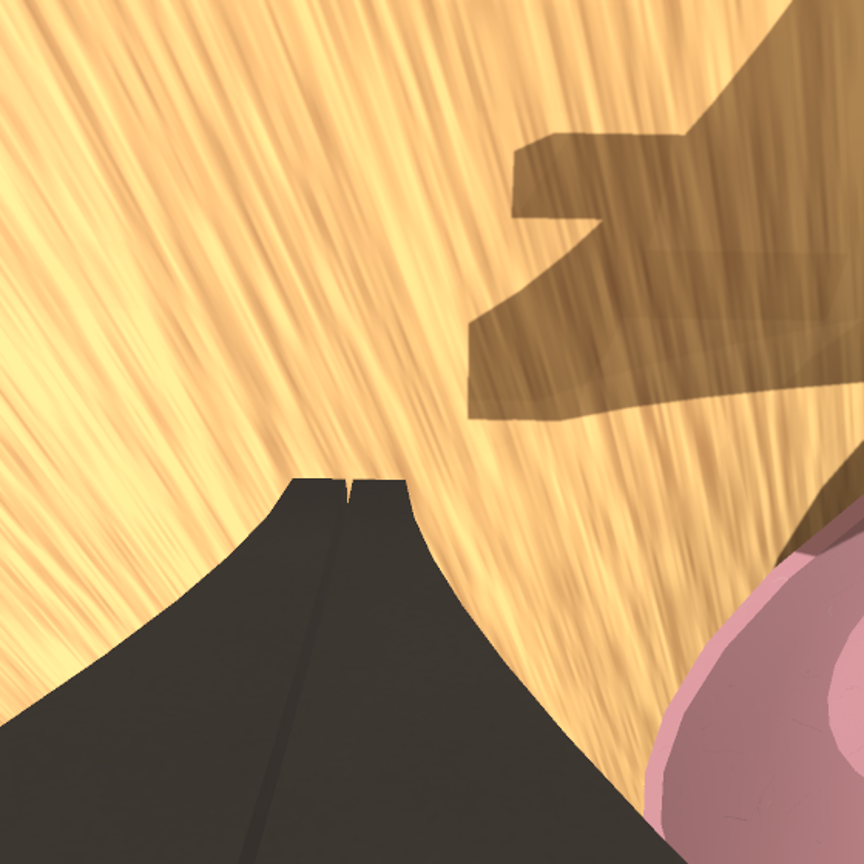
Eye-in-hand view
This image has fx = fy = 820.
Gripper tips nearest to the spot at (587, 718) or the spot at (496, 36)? spot at (496, 36)
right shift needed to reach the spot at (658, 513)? Yes
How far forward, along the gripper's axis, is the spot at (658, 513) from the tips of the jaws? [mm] 24
